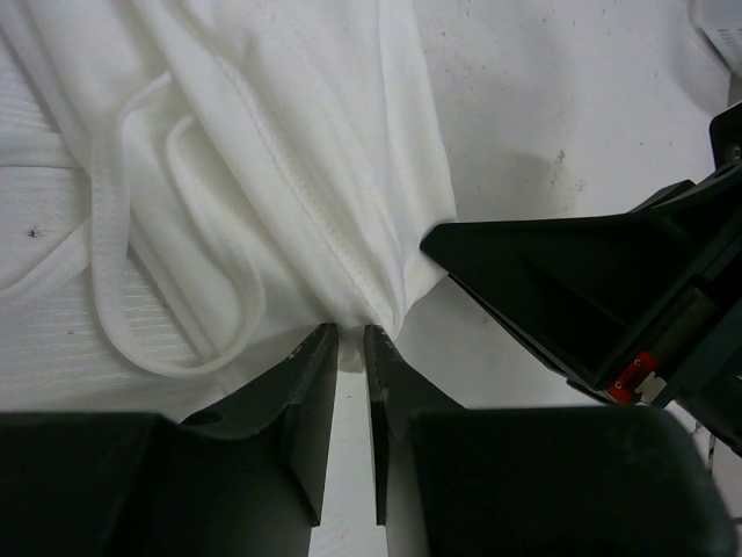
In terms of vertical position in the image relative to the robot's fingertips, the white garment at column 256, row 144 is further up.
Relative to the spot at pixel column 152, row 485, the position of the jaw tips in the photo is higher.
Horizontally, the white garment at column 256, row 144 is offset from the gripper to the left.
